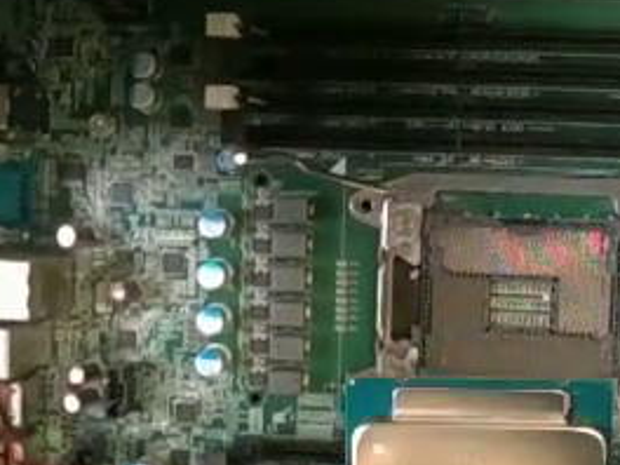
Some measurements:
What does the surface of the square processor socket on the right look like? It has a fine, grid-like texture with a colourful pink and reddish shimmer towards the top.
How far is the spot at pixel (x=379, y=214) away from the empty socket @ (x=520, y=287), in centimeters? A rough figure will do. Number only. 5
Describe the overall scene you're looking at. You're looking down at a green computer motherboard crowded with small electronic components. A processor socket in a metal frame sits on the right, with long dark slots running above it and a row of round capacitors to its left. At the bottom, a processor with a silvery metal lid and a blue-green edge overlaps the view of the board.
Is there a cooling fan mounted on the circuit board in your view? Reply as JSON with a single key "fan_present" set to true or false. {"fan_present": false}
Camera-to-spot at pixel (x=400, y=395) range, in centimeters? A rough figure will do. Number only. 15
